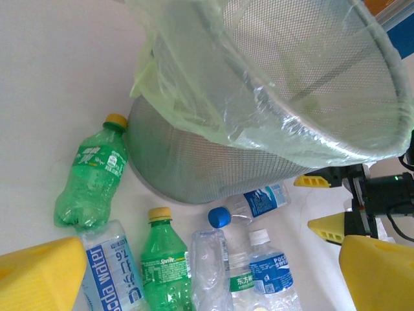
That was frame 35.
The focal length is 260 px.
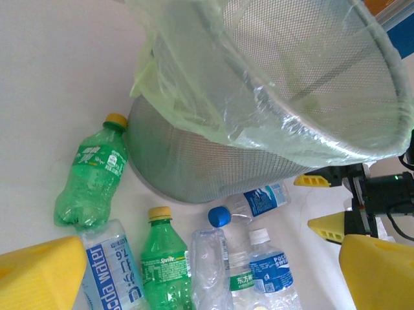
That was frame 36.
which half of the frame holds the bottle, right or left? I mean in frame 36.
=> left
